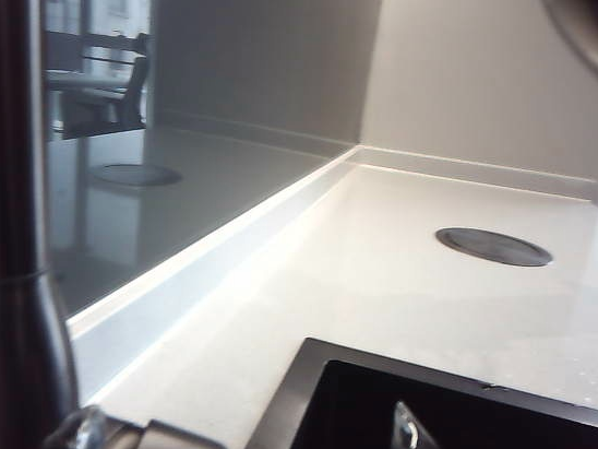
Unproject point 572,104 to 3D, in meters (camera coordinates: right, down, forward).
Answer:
(0.625, -0.274, 1.145)

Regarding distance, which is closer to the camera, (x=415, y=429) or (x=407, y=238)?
(x=415, y=429)

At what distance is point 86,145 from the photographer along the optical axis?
0.306 m

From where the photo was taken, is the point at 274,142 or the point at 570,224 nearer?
the point at 274,142

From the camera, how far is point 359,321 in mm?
465

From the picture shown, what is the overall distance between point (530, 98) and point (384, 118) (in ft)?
1.107

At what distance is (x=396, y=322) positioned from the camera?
474 mm

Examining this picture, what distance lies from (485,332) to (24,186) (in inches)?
17.15

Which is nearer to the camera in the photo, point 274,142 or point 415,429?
point 415,429

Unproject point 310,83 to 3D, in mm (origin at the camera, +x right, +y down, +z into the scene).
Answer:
(18, -216, 762)

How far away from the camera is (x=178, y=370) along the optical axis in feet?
1.172

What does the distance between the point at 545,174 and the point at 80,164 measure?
115.1 centimetres

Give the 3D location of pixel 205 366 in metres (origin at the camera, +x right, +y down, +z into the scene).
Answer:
(-0.069, 0.106, 0.367)

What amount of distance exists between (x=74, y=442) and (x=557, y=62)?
1281mm

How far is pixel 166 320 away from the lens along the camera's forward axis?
0.403 meters

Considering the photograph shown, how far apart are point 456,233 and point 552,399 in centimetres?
44.1

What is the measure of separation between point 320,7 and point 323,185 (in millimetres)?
315

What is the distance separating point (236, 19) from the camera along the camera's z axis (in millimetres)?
473

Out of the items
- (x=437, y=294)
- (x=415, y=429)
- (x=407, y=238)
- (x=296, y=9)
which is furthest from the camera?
(x=407, y=238)

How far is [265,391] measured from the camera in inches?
13.62

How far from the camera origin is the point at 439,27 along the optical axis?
1.174 metres

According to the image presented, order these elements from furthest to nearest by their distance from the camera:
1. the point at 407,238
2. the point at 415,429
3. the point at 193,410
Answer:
the point at 407,238
the point at 193,410
the point at 415,429

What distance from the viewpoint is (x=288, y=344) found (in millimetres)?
410
